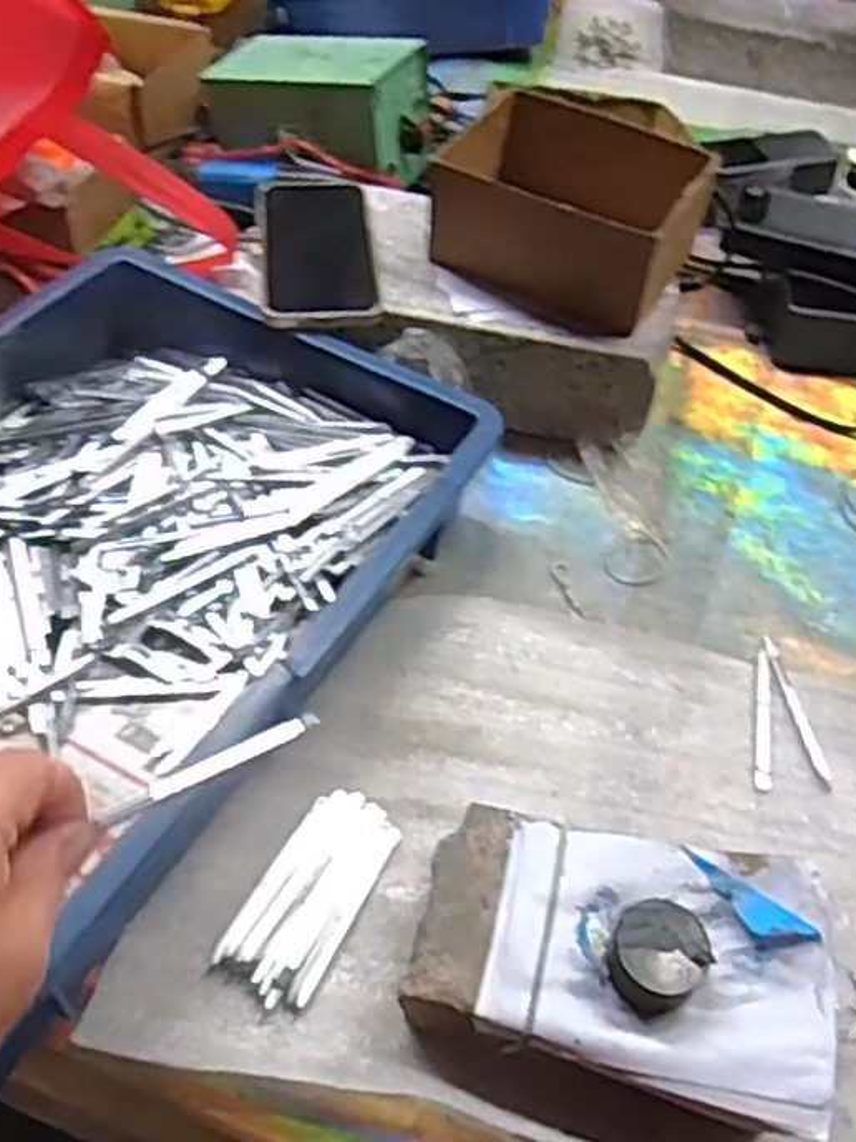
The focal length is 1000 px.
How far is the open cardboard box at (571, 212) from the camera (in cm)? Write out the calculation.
Endpoints: (428, 178), (715, 178)
Real size ≈ 18.4 cm
Size in the image = 715 - 428 = 287 px
Distance from the camera = focal length × real size / size in the image = 1000 × 18.4 / 287 = 64.1 cm
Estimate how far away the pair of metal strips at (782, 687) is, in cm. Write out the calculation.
Endpoints: (766, 636), (768, 792)
Real size ≈ 8.4 cm
Size in the image = √((768 - 766)² + (792 - 636)²) = 156 px
Distance from the camera = focal length × real size / size in the image = 1000 × 8.4 / 156 = 53.8 cm
